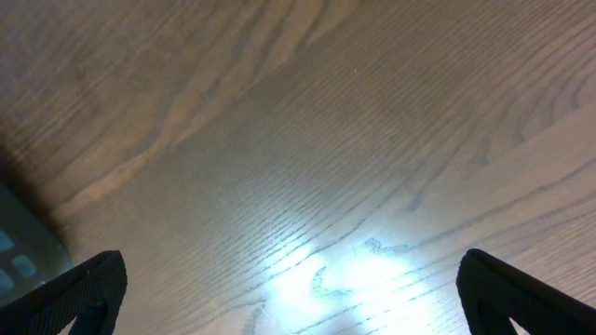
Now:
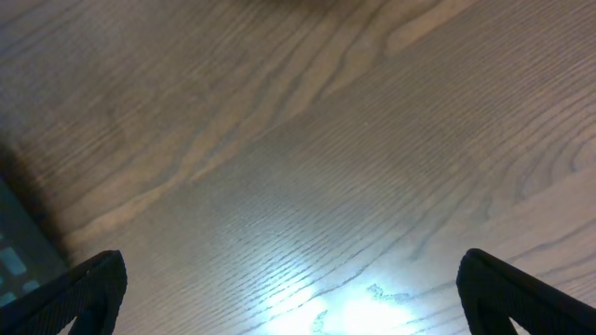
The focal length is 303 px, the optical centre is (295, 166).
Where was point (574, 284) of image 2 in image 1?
[573, 224]
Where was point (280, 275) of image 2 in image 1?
[276, 235]
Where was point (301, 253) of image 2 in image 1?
[295, 211]
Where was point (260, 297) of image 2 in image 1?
[257, 258]
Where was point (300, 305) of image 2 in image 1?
[298, 263]
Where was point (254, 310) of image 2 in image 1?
[252, 271]
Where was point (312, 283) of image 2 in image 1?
[308, 241]
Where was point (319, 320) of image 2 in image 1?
[318, 277]
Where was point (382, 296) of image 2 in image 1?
[380, 249]
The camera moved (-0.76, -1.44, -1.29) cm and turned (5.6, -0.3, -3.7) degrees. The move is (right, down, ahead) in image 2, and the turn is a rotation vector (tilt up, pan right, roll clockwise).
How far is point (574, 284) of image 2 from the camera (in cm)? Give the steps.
Same point in image 1: (573, 224)
Lens distortion: small
With the camera's turn undone = (573, 224) rotated by (-5.6, 0.3, 3.7) degrees = (578, 274)
Parallax in y = 274 − 284 = -10 px
Pixels from centre = 274 − 166 = 108 px
Depth = (focal length × move down − pixels from centre × move ahead) ÷ parallax = (303 × (-1.44) − 108 × (-1.29)) ÷ (-10) = (-436.32 − (-139.32)) ÷ (-10) = -297 ÷ (-10) = 29.7 cm
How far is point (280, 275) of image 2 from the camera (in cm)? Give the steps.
Same point in image 1: (276, 235)
Lens distortion: small
With the camera's turn undone = (276, 235) rotated by (-5.6, 0.3, 3.7) degrees = (272, 266)
Parallax in y = 266 − 275 = -9 px, too small to triangulate
Depth by eye ≈ 30.3 cm
